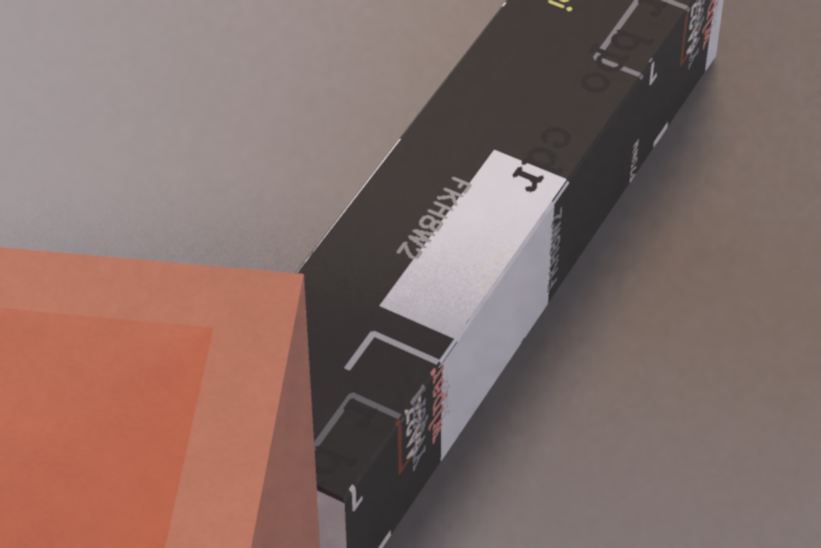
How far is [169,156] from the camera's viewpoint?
25.58 inches

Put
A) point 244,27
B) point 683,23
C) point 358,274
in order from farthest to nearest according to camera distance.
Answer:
1. point 244,27
2. point 683,23
3. point 358,274

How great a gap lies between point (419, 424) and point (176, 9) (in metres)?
0.19

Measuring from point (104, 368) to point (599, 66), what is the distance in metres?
0.30

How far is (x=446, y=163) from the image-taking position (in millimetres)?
592

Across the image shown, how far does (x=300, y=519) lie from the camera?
0.36 meters

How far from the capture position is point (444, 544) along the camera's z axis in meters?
0.57

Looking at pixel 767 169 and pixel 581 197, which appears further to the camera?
pixel 767 169

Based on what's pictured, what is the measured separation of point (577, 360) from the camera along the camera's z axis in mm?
603

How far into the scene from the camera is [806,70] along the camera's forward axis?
26.38 inches

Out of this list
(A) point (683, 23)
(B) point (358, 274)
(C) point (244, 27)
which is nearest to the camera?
(B) point (358, 274)

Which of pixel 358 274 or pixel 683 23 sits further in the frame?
pixel 683 23

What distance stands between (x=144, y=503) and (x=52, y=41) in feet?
1.10

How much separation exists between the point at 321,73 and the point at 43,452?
1.064 ft

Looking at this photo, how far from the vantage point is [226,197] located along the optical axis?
0.64 m

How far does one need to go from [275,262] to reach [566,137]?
0.283 feet

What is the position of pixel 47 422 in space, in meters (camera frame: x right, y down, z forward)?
(-0.054, 0.022, 0.352)

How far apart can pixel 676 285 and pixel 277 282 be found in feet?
0.98

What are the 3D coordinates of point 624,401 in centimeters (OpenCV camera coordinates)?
(5.4, 3.2, 59.5)

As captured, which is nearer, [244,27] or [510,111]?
[510,111]

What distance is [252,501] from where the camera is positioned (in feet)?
1.02

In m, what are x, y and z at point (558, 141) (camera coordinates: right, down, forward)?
(0.038, -0.034, 0.597)

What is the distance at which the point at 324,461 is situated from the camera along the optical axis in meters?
0.53
